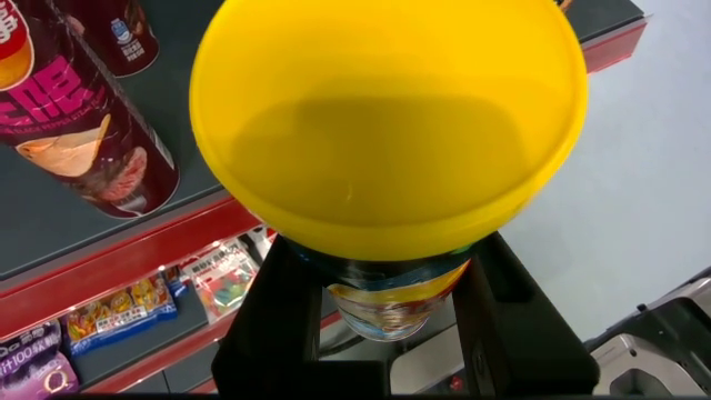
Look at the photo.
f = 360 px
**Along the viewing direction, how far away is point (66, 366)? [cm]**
58.3 centimeters.

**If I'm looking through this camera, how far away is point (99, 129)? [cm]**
19.2 centimeters.

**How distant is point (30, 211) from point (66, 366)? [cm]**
46.7 centimeters.

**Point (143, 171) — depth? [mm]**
236 millimeters.

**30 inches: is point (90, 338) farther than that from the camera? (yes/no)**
No.

